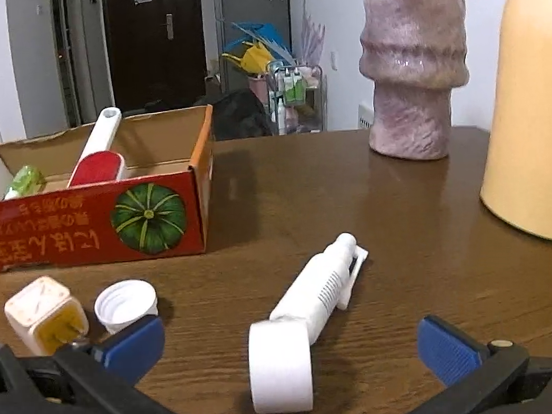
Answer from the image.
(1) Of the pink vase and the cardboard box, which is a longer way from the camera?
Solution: the pink vase
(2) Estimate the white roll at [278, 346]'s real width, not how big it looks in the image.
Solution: 2.5 cm
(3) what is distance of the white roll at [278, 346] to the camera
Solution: 15.7 cm
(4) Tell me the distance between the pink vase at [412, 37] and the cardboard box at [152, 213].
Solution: 31.8 cm
